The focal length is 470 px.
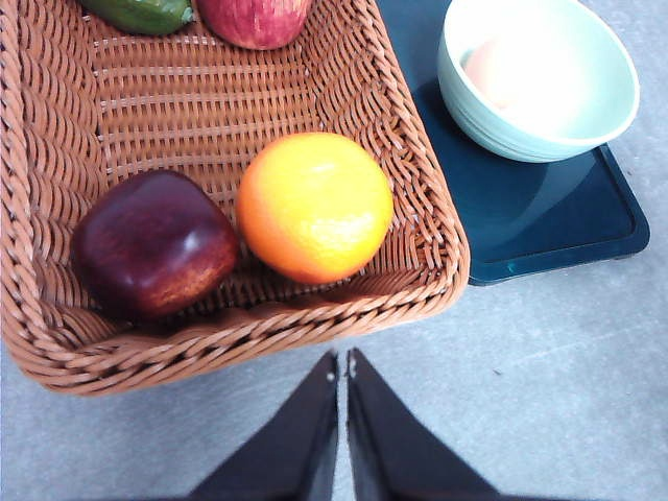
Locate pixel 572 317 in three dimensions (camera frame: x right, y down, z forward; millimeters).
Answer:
(146, 44, 309)

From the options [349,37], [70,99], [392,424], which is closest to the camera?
[392,424]

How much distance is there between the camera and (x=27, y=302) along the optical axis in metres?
0.175

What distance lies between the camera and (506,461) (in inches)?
10.29

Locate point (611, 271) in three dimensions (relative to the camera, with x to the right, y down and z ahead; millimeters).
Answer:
(183, 15, 331)

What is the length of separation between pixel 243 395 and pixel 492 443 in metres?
0.138

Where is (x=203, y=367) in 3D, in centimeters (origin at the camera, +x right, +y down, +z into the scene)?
(-5.5, 4.5, 18.2)

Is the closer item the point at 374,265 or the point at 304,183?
the point at 304,183

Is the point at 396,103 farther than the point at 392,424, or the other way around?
the point at 396,103

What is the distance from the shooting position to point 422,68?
0.363 meters

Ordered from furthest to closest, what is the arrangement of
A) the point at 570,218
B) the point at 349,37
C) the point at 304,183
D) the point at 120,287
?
the point at 570,218 → the point at 349,37 → the point at 304,183 → the point at 120,287

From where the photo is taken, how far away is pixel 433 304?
215 mm

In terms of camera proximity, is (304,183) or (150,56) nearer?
(304,183)

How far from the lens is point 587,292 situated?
31.9 cm

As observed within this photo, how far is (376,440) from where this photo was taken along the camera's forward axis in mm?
82

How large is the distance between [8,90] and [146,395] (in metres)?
0.150

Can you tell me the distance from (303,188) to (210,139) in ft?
0.327

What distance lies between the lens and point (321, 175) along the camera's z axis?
219 mm

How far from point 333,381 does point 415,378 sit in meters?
0.171

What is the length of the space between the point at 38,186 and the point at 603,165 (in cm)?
36.9

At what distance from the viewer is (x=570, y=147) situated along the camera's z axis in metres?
0.288

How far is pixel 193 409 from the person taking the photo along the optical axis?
0.233m

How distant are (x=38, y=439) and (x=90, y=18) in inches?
9.50
